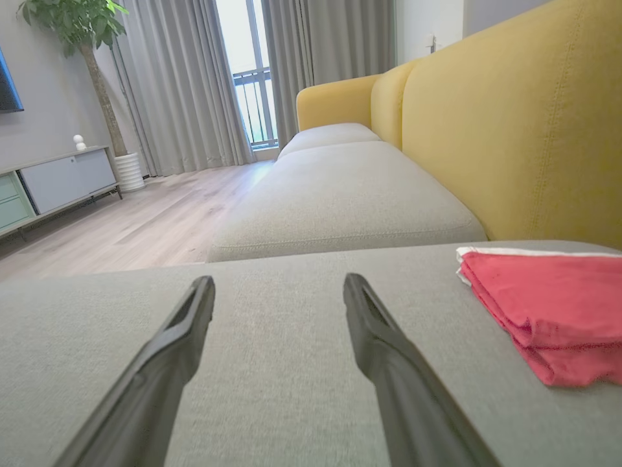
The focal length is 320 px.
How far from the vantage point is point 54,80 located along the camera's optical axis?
2617 mm

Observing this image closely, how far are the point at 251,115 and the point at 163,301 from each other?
374.7 centimetres

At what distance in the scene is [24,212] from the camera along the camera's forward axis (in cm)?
189.6

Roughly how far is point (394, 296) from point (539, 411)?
149 millimetres

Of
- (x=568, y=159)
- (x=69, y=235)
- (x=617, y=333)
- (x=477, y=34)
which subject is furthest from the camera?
(x=69, y=235)

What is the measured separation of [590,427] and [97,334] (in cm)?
41.4

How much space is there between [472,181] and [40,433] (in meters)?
0.79

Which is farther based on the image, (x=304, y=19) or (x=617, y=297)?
(x=304, y=19)

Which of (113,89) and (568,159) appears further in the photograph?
(113,89)

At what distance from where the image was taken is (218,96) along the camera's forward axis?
3.58 meters

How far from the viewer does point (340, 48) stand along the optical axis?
3355 millimetres

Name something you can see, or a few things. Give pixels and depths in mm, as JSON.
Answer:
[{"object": "yellow backrest", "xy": [559, 129], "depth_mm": 500}, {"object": "potted plant", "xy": [80, 19], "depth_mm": 2562}]

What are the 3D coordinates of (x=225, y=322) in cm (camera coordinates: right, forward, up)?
(-8.5, 30.8, -8.9)

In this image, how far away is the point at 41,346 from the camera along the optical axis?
300 mm

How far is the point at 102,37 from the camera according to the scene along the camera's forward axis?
2710 mm

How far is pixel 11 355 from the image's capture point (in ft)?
0.95

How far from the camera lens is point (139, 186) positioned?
3.21m

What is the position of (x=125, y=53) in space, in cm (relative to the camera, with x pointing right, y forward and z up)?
(-205.5, 344.2, 200.4)
